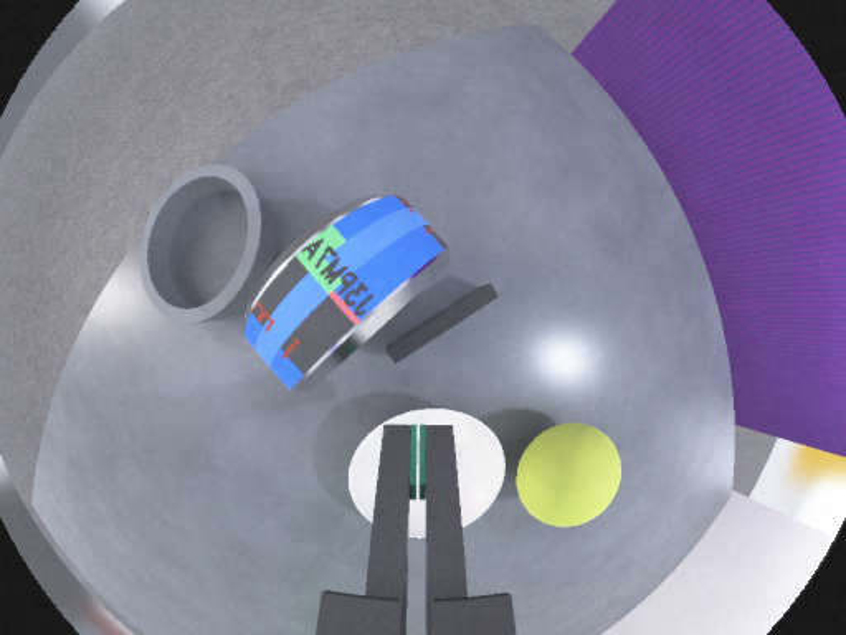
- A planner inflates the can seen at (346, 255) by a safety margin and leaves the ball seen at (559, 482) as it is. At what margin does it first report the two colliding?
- about 4.3 in
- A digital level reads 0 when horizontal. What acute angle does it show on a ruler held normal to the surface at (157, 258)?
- about 0°
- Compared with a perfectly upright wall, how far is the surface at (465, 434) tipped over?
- about 53°
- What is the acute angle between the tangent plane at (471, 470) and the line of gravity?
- about 56°
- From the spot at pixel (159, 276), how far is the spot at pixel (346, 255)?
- about 5.9 in
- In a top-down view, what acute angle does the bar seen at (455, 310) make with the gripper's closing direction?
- about 33°
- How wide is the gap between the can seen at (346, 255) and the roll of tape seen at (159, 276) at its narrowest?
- about 1.0 in
